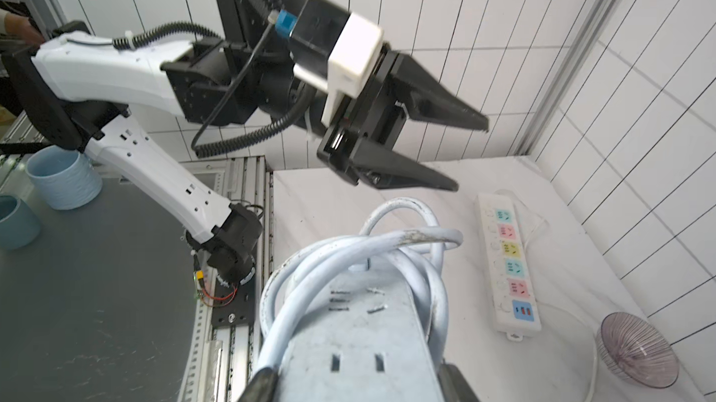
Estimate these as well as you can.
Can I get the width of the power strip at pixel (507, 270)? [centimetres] 8.5
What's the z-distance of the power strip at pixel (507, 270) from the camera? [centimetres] 65.6
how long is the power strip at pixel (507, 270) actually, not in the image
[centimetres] 30.4
